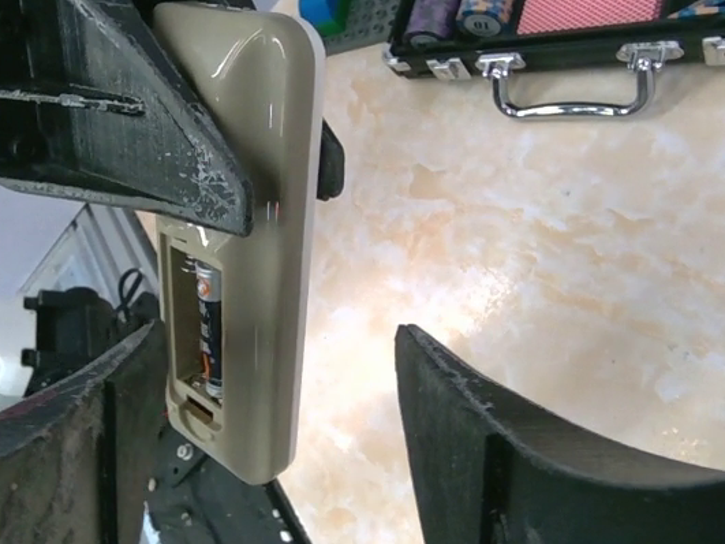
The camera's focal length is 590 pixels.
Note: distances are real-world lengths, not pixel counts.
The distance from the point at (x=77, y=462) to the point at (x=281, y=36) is 9 centimeters.
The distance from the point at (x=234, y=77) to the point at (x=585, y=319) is 31 centimeters.
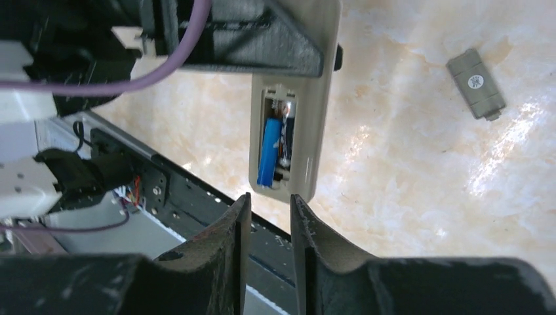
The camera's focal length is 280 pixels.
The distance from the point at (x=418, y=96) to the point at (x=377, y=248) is 18 centimeters.
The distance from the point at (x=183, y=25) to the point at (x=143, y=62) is 32 centimeters.
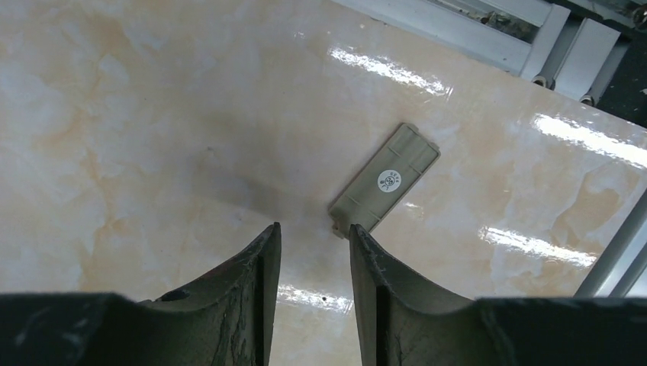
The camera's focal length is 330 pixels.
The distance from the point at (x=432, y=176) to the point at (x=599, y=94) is 10 centimeters.
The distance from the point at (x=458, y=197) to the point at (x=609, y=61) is 10 centimeters.
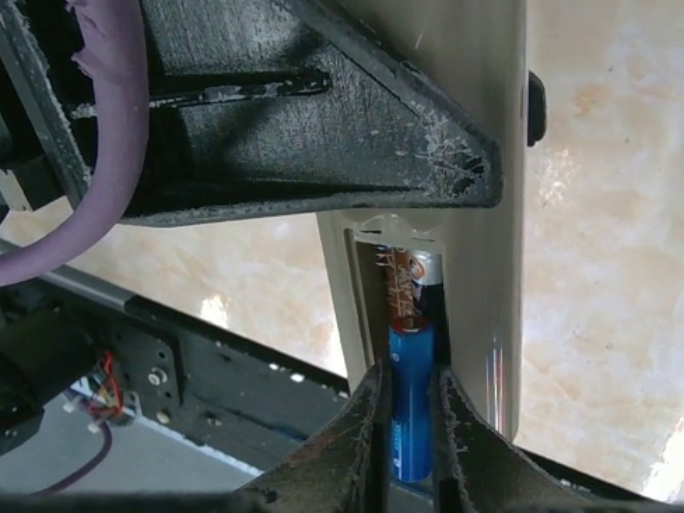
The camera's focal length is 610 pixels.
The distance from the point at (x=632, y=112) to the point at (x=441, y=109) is 17 centimeters.
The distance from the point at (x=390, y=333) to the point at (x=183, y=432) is 40 centimeters.
